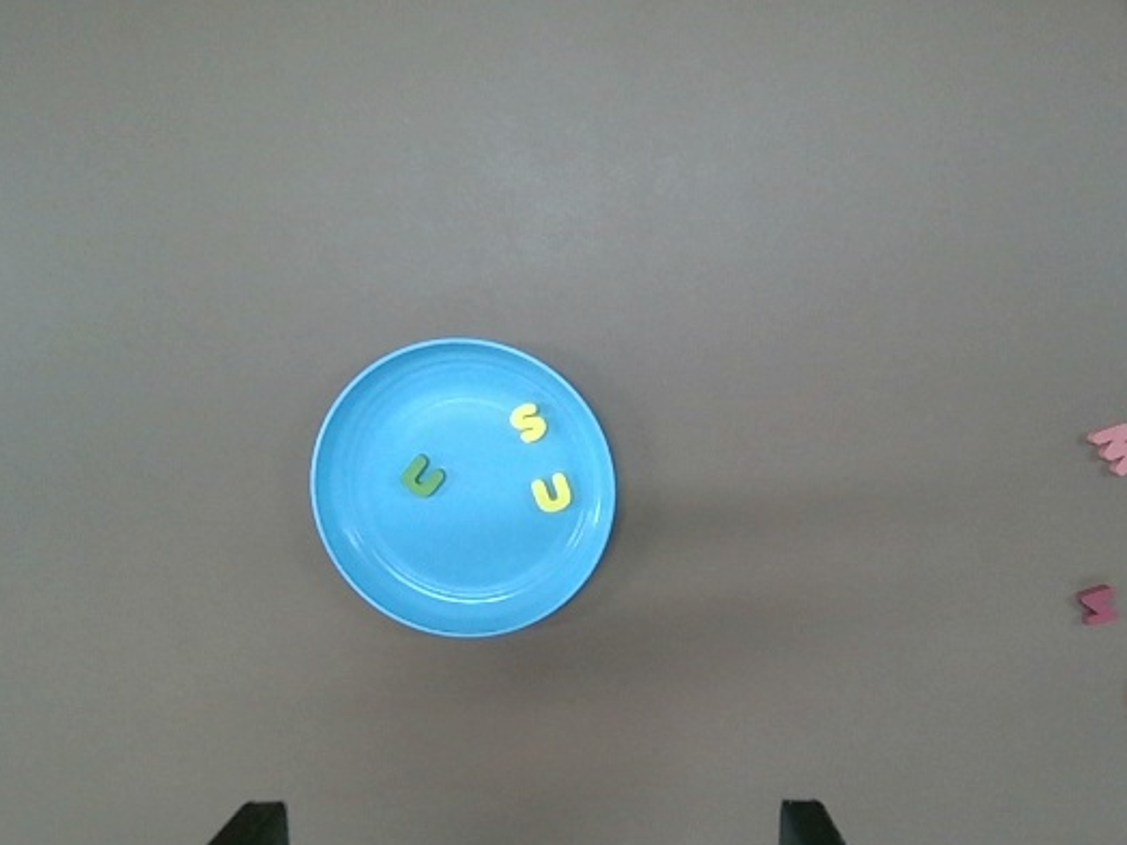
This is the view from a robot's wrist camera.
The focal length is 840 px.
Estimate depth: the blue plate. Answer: 56 cm.
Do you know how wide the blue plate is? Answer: 20 cm.
